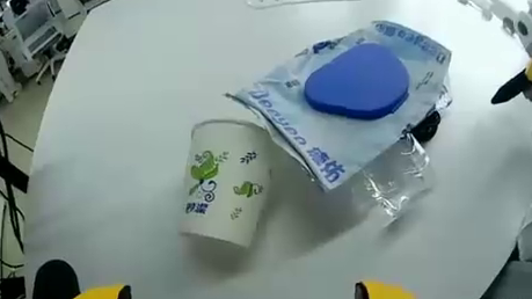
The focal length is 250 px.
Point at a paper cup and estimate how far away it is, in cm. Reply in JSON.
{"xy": [228, 165], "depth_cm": 15.6}
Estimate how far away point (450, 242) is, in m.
0.166
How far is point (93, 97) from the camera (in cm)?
31.9
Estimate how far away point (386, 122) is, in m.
0.155
